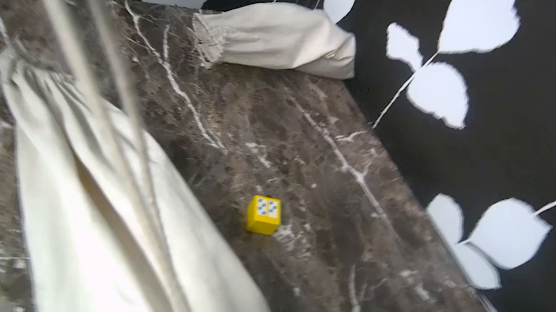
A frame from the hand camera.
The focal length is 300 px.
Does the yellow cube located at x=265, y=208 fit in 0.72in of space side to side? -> no
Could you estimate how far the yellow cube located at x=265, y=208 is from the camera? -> about 12.9in
